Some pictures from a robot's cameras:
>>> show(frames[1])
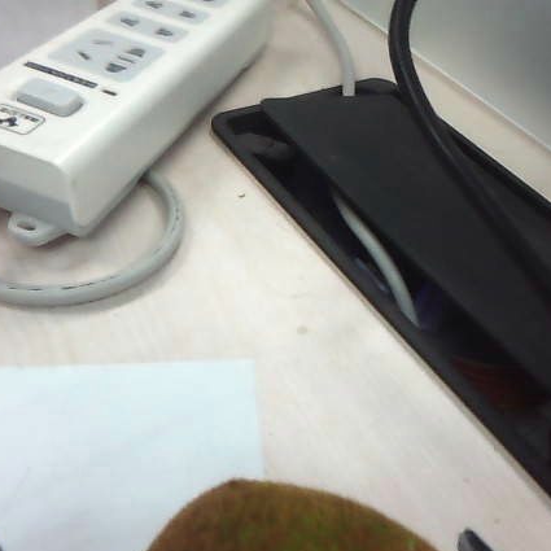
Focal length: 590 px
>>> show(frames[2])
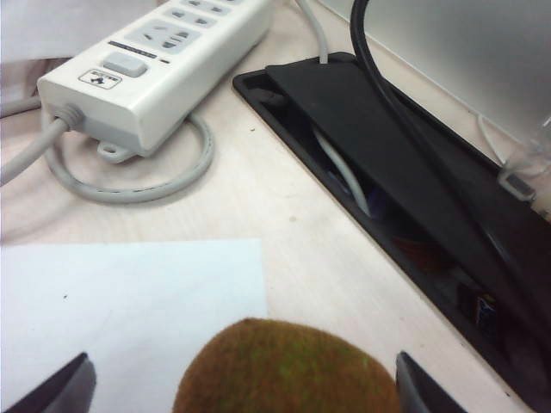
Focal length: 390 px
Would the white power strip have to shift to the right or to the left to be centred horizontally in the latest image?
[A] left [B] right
B
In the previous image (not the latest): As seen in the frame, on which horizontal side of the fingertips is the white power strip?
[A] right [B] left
B
